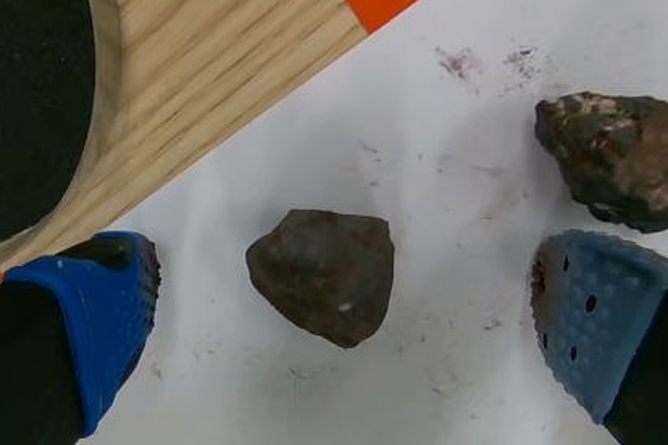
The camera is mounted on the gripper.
[request] Before the grasp: does the rounded reddish-brown mineral fit within a 4 cm grip aperture? Return a boolean.
[reply] True
[request] What distance is there between the knobbly dark brown rock @ (620, 153) and the rounded reddish-brown mineral @ (321, 278)? Give it in cm.
[reply] 4.6 cm
